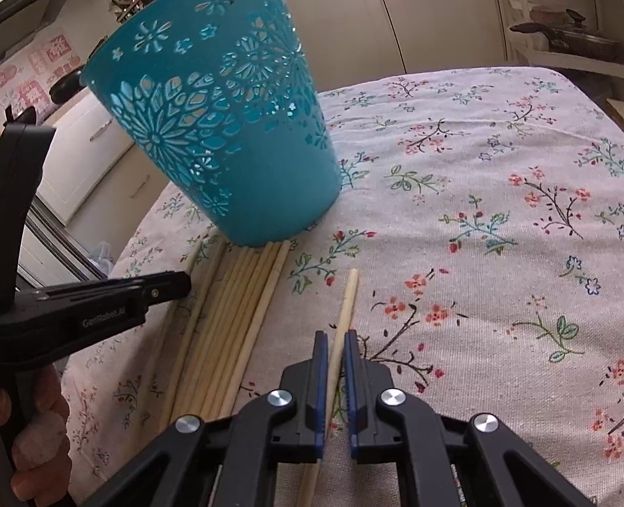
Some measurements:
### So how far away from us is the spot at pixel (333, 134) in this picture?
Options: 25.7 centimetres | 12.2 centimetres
25.7 centimetres

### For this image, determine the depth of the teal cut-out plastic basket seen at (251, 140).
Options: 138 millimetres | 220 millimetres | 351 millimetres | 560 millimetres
138 millimetres

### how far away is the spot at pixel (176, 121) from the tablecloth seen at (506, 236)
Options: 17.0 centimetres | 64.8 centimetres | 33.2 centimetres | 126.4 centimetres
17.0 centimetres

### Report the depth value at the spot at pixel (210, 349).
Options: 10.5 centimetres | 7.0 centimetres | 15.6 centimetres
15.6 centimetres

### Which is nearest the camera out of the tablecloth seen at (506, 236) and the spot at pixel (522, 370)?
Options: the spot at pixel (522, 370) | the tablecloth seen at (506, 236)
the spot at pixel (522, 370)

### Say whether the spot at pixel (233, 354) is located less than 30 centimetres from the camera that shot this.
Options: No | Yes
Yes

